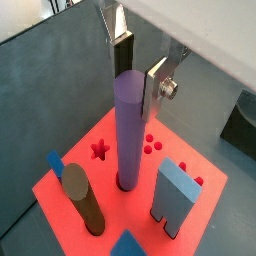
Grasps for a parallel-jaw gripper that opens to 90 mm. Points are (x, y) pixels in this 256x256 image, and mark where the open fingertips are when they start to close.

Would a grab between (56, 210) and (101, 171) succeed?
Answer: Yes

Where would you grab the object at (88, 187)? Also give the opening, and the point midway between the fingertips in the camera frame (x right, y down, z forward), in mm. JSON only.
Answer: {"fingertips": [[65, 215], [99, 179]], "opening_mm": 45, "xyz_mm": [-47, 57, 176]}

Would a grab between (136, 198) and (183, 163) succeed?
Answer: Yes

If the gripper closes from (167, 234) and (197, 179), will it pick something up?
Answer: Yes

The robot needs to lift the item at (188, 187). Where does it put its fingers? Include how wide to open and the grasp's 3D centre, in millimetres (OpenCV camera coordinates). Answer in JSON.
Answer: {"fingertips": [[158, 161], [192, 237]], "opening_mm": 69, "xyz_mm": [53, 54, 171]}

